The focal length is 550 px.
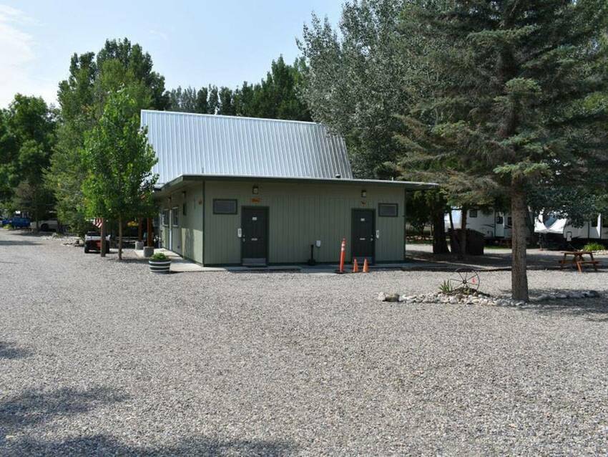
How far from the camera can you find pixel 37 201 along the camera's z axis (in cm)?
4650

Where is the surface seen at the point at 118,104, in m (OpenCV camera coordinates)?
(-7.33, -4.87, 21.72)

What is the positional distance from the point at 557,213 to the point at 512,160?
19013 mm

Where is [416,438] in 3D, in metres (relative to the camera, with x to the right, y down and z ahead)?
(0.89, 1.65, 4.33)

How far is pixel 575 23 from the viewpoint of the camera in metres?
10.9

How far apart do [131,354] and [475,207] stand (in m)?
19.2

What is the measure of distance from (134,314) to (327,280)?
6.71 metres

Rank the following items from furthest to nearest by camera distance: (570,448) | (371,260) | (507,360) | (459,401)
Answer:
(371,260), (507,360), (459,401), (570,448)

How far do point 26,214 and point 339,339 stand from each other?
5809 centimetres

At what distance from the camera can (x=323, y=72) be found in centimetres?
2766

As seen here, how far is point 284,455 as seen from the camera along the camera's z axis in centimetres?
396

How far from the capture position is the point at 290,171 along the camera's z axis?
26.3m

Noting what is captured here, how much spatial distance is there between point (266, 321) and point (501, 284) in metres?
8.10

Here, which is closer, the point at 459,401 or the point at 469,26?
the point at 459,401

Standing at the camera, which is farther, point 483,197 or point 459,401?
point 483,197

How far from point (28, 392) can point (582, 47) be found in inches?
494

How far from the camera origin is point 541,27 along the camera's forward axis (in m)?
10.9

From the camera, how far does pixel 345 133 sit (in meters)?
25.8

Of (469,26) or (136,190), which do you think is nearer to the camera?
(469,26)

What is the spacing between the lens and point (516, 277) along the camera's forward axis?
11.5m

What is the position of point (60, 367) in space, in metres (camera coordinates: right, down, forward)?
(-2.72, 1.56, 6.15)

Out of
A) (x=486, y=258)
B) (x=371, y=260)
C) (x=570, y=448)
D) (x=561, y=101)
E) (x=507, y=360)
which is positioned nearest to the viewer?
(x=570, y=448)

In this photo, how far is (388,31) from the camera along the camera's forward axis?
25.0 meters
